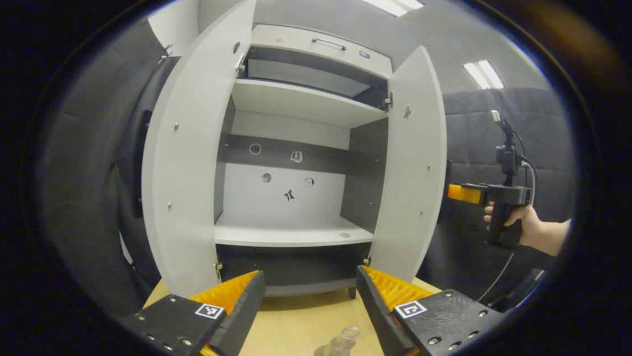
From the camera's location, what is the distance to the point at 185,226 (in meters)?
0.215

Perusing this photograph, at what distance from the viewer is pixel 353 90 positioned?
0.720 m

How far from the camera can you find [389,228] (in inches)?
18.48

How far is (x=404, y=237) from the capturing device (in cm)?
39.9

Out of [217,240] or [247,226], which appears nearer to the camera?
[217,240]

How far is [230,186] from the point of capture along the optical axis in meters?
0.640

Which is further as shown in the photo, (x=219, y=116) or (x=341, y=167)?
(x=341, y=167)

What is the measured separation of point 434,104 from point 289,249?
770 mm

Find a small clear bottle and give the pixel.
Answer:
[342,340]

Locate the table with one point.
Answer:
[287, 323]

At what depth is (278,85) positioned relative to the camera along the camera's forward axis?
1.462 feet

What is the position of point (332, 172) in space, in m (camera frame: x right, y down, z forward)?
(0.075, -0.030, 0.795)

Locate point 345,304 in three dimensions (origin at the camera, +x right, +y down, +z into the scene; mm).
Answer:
(116, 540, 509)

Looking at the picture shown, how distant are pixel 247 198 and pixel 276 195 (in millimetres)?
120

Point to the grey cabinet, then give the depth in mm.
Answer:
[293,235], 510 mm

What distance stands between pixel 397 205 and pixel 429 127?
251 mm

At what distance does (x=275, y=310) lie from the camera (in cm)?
44.2

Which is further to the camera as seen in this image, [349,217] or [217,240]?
[349,217]

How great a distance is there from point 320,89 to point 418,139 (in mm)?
552

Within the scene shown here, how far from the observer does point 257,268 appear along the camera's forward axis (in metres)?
0.547
